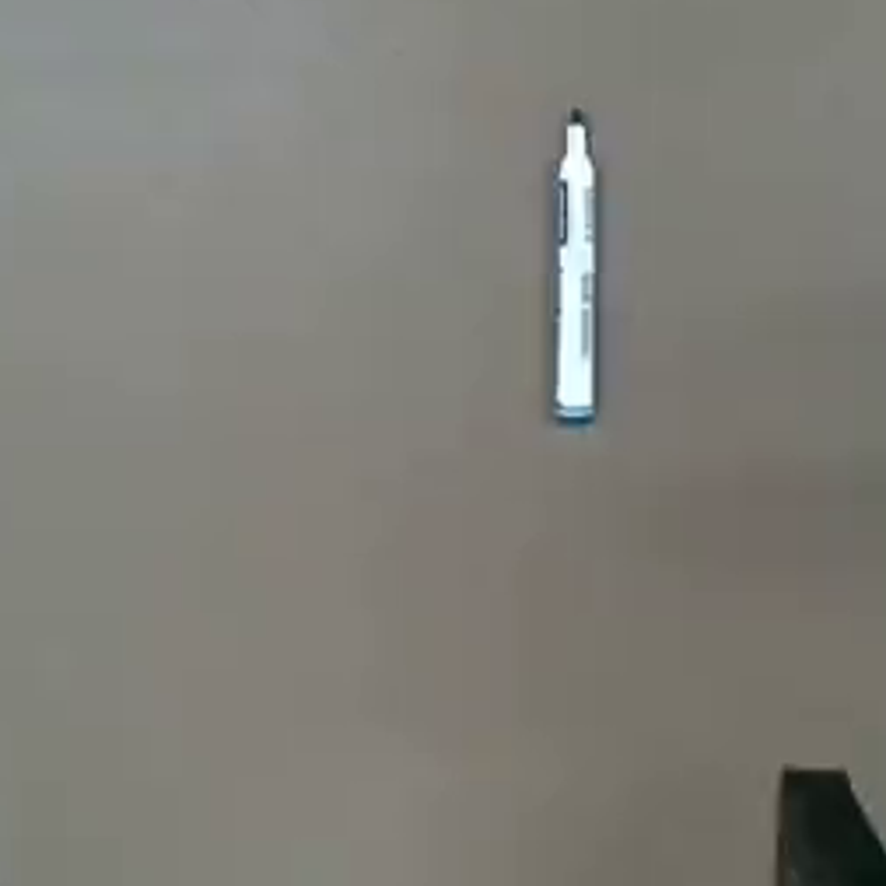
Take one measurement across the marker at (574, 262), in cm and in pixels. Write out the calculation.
True size ≈ 13.8 cm
Opposite edges: (574, 110), (574, 425)
Size in the image = 425 - 110 = 315 px
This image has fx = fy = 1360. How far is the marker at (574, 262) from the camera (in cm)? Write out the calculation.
Depth = focal length × true size / size in the image = 1360 × 13.8 / 315 = 59.6 cm
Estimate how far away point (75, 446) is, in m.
0.620
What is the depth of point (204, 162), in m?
0.602
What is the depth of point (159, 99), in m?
0.600
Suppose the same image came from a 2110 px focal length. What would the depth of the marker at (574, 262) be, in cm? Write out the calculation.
Depth = focal length × true size / size in the image = 2110 × 13.8 / 315 = 92.4 cm
